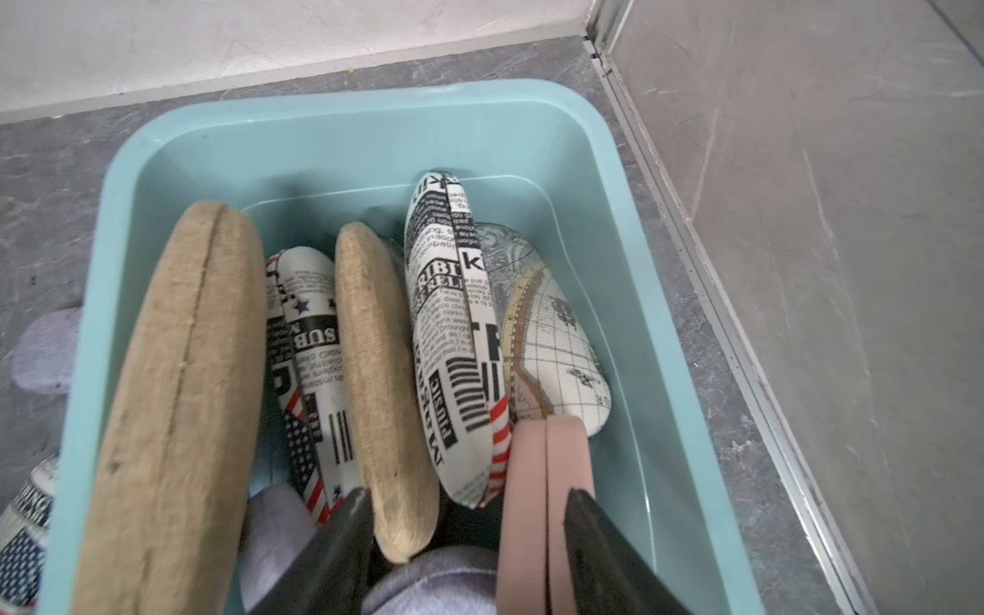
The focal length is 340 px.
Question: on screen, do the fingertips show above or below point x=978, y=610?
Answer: above

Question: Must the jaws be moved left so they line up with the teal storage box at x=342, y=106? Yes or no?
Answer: yes

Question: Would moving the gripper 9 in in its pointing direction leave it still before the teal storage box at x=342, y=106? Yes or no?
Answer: no

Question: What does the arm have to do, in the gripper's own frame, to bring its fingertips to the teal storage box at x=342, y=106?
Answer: 2.5 in left, 3.7 in up and 4.9 in forward

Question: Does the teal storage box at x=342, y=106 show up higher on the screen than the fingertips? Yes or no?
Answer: yes

